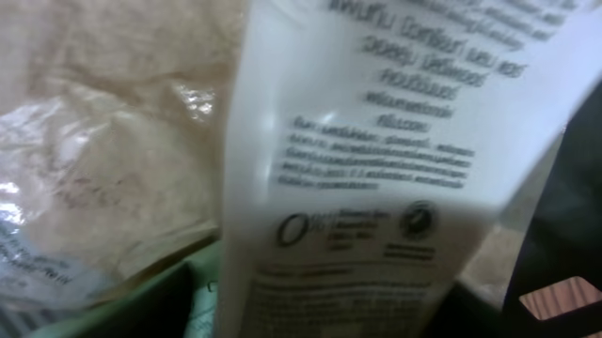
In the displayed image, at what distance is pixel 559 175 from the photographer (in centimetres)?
13.2

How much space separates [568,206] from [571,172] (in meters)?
0.01

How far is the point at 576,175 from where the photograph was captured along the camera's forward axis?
13.2 centimetres

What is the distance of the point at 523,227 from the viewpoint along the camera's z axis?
13.5cm

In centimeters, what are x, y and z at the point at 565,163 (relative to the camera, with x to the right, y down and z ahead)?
(11.5, -0.3, 13.2)

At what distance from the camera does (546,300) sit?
0.403 ft

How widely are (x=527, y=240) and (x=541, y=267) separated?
0.48 inches

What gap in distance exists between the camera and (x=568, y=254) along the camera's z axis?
0.13m

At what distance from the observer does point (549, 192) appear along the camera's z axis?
13.3 centimetres

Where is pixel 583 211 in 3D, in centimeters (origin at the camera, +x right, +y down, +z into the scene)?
(12.3, 1.8, 13.2)

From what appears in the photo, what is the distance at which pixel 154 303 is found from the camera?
6.3 cm

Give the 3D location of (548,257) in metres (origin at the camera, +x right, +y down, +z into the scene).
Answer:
(0.108, 0.039, 0.133)

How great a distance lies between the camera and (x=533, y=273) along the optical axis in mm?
132

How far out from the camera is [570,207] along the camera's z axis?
0.13 m
